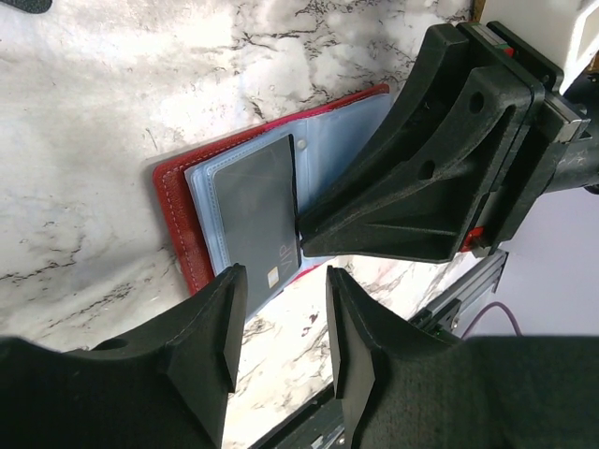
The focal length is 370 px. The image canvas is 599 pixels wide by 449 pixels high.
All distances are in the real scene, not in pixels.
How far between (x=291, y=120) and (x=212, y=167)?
0.054 m

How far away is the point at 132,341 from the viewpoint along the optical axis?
0.073 meters

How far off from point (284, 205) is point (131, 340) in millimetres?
124

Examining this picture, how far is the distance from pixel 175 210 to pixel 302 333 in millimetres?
156

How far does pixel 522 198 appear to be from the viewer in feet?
0.522

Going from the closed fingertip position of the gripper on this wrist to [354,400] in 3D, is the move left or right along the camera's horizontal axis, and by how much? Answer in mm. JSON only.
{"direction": "right", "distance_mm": 17}

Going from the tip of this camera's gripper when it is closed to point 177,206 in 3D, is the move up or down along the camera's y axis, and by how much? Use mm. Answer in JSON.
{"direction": "up", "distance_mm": 28}

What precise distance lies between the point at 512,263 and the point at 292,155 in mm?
654

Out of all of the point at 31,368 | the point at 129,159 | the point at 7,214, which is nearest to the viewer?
the point at 31,368

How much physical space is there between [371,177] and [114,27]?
0.415 feet

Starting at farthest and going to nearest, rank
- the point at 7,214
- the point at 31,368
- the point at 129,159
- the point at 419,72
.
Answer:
the point at 419,72, the point at 129,159, the point at 7,214, the point at 31,368

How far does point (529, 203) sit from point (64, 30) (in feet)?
0.614

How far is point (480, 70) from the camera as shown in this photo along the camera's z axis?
134mm

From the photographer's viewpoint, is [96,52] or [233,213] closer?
[96,52]

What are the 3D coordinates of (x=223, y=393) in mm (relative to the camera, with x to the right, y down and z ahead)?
(-23, 47, 104)

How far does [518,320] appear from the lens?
0.713 meters

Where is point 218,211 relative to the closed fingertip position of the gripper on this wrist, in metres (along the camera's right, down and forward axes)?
(-0.030, -0.026, 0.010)

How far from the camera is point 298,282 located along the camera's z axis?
0.241m

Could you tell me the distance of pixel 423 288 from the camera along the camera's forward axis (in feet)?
1.417

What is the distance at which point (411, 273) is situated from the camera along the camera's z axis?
1.265 ft

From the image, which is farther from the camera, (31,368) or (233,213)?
(233,213)

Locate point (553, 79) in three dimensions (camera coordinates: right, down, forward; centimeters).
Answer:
(9.1, -5.4, 13.1)

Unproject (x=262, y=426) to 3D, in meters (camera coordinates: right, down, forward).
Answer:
(-0.030, 0.149, 0.275)

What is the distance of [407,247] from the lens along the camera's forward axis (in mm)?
202

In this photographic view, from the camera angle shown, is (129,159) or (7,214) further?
(129,159)

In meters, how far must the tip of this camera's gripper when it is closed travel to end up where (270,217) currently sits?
0.046

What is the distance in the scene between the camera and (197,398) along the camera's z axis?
0.260 feet
